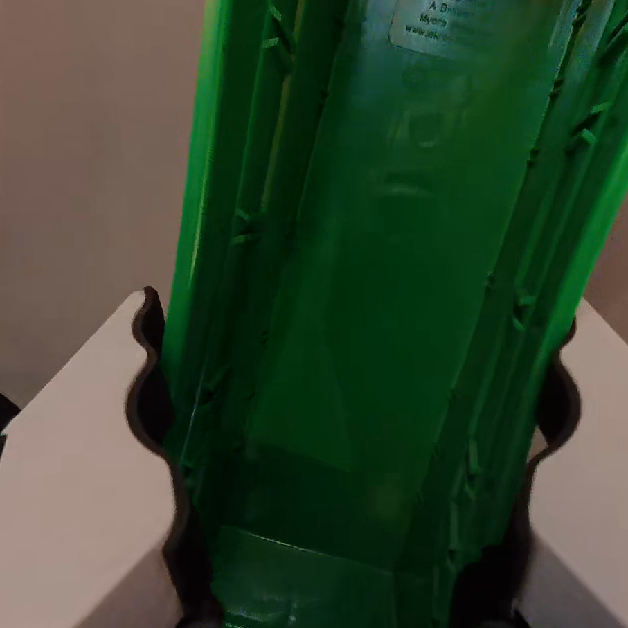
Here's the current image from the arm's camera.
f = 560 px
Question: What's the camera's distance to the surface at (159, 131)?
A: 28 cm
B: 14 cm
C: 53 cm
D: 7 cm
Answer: A: 28 cm

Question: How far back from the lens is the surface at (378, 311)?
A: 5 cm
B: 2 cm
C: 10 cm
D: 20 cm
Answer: D: 20 cm

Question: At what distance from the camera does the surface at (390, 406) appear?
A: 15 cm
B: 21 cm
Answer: B: 21 cm

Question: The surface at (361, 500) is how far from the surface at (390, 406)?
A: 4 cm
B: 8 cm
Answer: A: 4 cm

